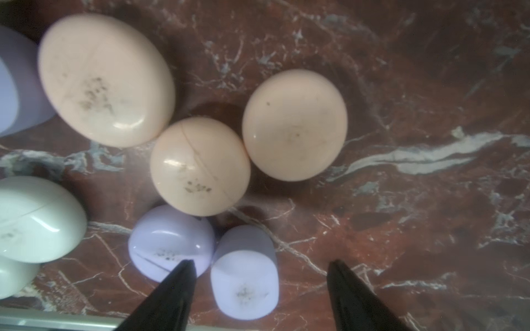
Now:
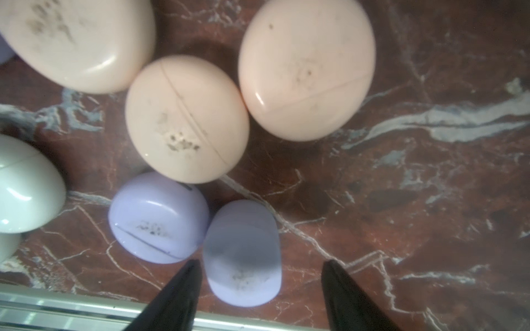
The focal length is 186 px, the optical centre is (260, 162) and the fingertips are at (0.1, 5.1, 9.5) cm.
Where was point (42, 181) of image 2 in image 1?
[69, 216]
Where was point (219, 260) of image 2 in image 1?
[224, 279]
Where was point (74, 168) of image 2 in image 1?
[95, 202]
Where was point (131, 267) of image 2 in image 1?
[140, 287]
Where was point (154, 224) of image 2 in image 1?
[170, 251]
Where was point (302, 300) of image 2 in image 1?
[297, 311]
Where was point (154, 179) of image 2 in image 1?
[169, 212]
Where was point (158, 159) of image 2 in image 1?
[176, 199]
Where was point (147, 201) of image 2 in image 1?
[163, 231]
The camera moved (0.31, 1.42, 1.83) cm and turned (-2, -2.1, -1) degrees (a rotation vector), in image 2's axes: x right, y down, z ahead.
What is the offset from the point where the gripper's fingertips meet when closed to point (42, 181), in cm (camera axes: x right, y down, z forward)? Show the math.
Same point in image 1: (69, 216)
Lens distortion: small
Corrected for the turn = (69, 216) rotated by (2, 2.1, 1) degrees = (83, 204)
Shift in x = 83 - 42 = 41 px
Pixels from centre = 83 - 260 = -177 px
Depth = (focal length * move right - pixels from centre * move ahead) / shift = (186 * 0.31 - (-177) * 1.83) / 41 = (57.66 - (-323.91)) / 41 = 381.57 / 41 = 9.3 cm
Right of the camera = (x - centre x) * depth / focal length = (42 - 260) * 9.3 / 186 = -10.9 cm
Down from the camera = (y - centre y) * depth / focal length = (181 - 162) * 9.3 / 186 = 1.0 cm
From the fingertips = (right, down, depth) - fingertips = (-10.9, 1.0, 9.3) - (0.1, 5.1, 9.5) = (-11.0, -4.1, -0.2) cm
If I closed now, would that point be between the fingertips? no
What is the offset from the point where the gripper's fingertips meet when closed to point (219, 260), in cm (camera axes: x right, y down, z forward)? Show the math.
Same point in image 1: (224, 279)
Lens distortion: small
Corrected for the turn = (224, 279) rotated by (2, 2.1, 1) degrees = (230, 269)
Shift in x = 230 - 219 = 11 px
Pixels from centre = 230 - 260 = -30 px
Depth = (focal length * move right - pixels from centre * move ahead) / shift = (186 * 0.31 - (-30) * 1.83) / 11 = (57.66 - (-54.9)) / 11 = 112.56 / 11 = 10.2 cm
Right of the camera: about -2.3 cm
Down from the camera: about 5.1 cm
From the fingertips = (right, down, depth) - fingertips = (-2.3, 5.1, 10.2) - (0.1, 5.1, 9.5) = (-2.4, 0.0, 0.7) cm
If I closed now, would that point be between the fingertips? maybe
